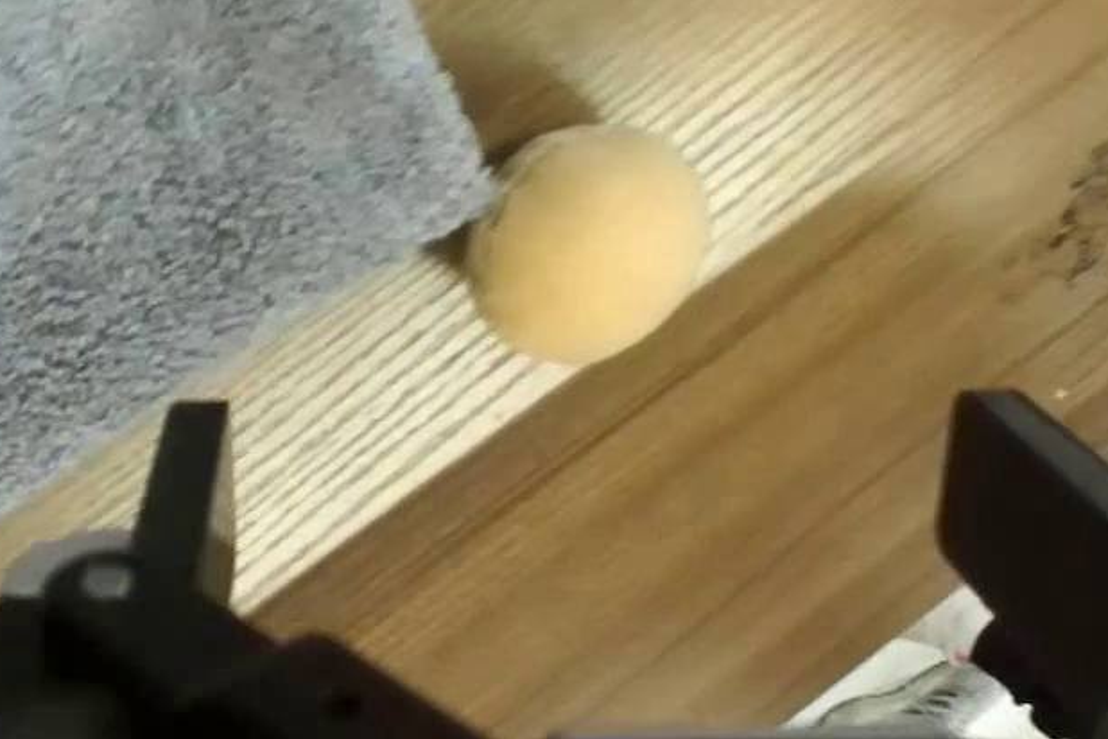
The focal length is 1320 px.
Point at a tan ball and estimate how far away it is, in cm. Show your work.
Pixel: (587, 246)
Edges: (494, 331), (676, 148)
Apparent span = √((676 − 494)² + (331 − 148)²) = 258 px
True span ≈ 5.1 cm
Depth = focal length × true span / apparent span = 1320 × 5.1 / 258 = 26.1 cm
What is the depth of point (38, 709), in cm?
10.8
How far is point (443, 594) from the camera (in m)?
0.315
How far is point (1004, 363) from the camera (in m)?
0.356
